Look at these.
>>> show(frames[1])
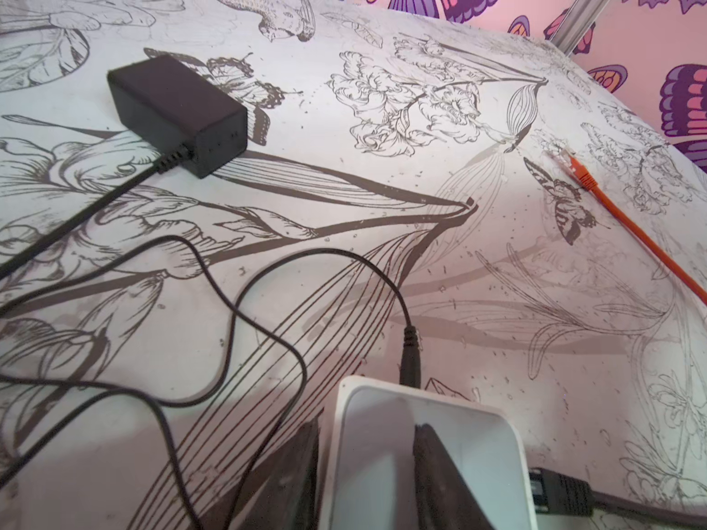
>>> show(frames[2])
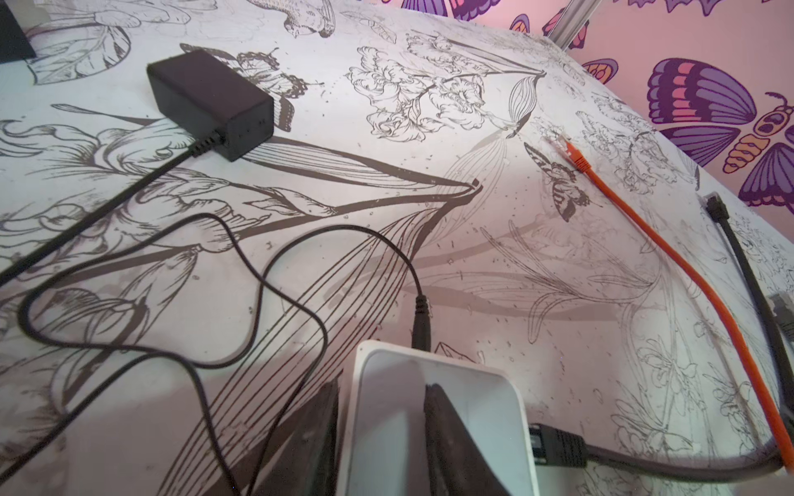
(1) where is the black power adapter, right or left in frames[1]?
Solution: left
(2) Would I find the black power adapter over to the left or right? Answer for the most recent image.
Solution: left
